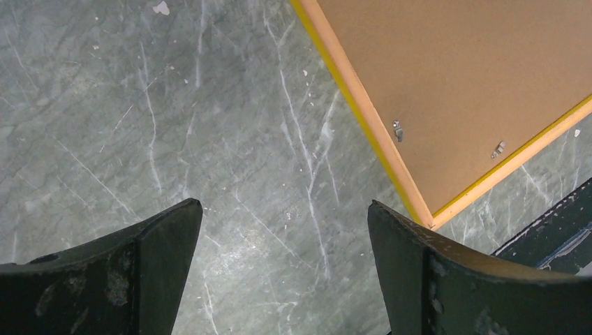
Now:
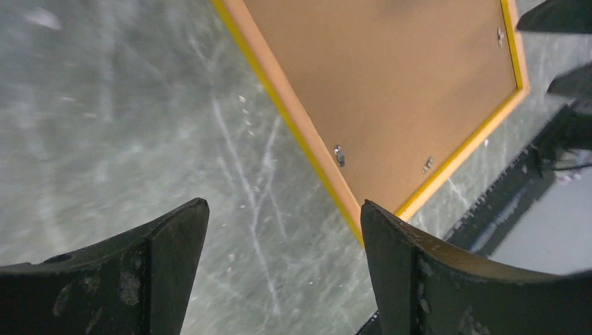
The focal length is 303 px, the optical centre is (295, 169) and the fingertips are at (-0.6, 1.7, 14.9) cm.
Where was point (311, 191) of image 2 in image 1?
[366, 164]
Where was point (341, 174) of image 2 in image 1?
[397, 150]
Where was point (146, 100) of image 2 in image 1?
[227, 71]
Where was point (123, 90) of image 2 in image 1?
[211, 62]
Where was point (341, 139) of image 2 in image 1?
[399, 115]
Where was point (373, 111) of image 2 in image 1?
[435, 90]
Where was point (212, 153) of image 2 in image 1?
[277, 119]
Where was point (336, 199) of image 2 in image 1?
[391, 174]
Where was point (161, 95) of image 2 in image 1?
[239, 67]
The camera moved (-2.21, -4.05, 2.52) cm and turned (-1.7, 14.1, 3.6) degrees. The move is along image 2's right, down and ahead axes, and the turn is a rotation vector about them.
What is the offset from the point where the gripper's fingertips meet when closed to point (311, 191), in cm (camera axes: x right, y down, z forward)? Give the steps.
Same point in image 1: (366, 164)
Lens distortion: small
Corrected for the turn = (366, 164) rotated by (1.7, -14.1, -3.6) degrees = (290, 153)
Parallax in y = 153 - 191 = -38 px
Pixels from centre = 153 - 169 = -16 px
Depth = (focal length * move down - pixels from centre * move ahead) / parallax = (303 * (-4.05) - (-16) * 2.52) / (-38) = (-1227.15 - (-40.32)) / (-38) = -1186.83 / (-38) = 31.2 cm
Right of the camera = (x - centre x) * depth / focal length = (311 - 295) * 31.2 / 303 = 1.6 cm
Down from the camera = (y - centre y) * depth / focal length = (191 - 169) * 31.2 / 303 = 2.3 cm
From the fingertips = (right, down, depth) - fingertips = (1.6, 2.3, 31.2) - (-0.6, 1.7, 14.9) = (2.2, 0.6, 16.3) cm
Would closing now pinch that exact spot? no
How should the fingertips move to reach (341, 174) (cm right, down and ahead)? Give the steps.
Same point in image 1: (397, 150)
Lens distortion: small
Corrected for the turn = (397, 150) rotated by (1.7, -14.1, -3.6) degrees = (317, 138)
Parallax in y = 138 - 174 = -36 px
Pixels from centre = 138 - 169 = -31 px
Depth = (focal length * move down - pixels from centre * move ahead) / parallax = (303 * (-4.05) - (-31) * 2.52) / (-36) = (-1227.15 - (-78.12)) / (-36) = -1149.03 / (-36) = 31.9 cm
Right of the camera = (x - centre x) * depth / focal length = (341 - 295) * 31.9 / 303 = 4.8 cm
Down from the camera = (y - centre y) * depth / focal length = (174 - 169) * 31.9 / 303 = 0.5 cm
From the fingertips = (right, down, depth) - fingertips = (4.8, 0.5, 31.9) - (-0.6, 1.7, 14.9) = (5.4, -1.2, 17.0) cm
Would closing now pinch that exact spot? no
